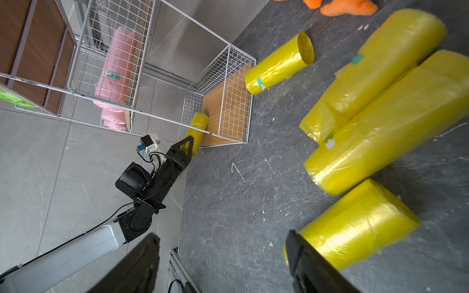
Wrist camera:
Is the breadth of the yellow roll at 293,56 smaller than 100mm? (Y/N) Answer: Y
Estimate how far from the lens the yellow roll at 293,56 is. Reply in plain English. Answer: From the lens, the yellow roll at 293,56 is about 261mm away.
